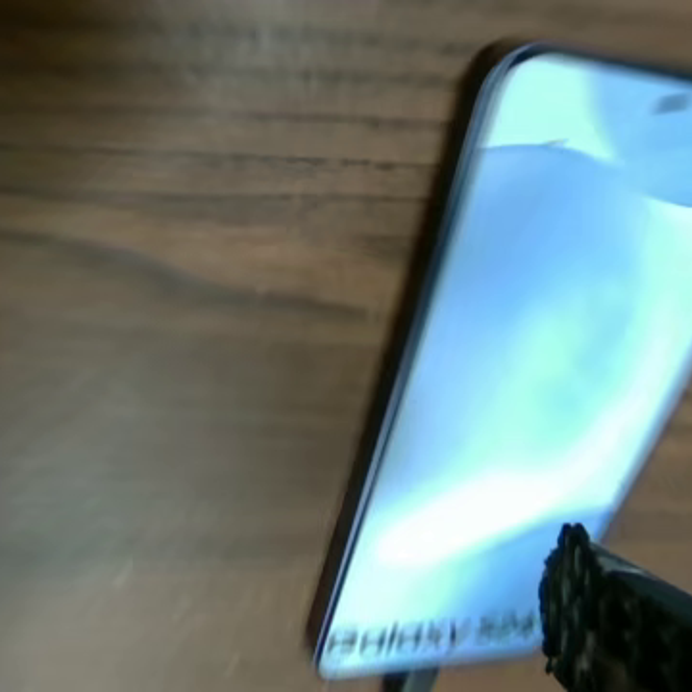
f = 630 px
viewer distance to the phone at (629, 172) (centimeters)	11.7
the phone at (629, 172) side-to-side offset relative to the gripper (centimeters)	right: 7.1
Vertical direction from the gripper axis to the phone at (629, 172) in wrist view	up
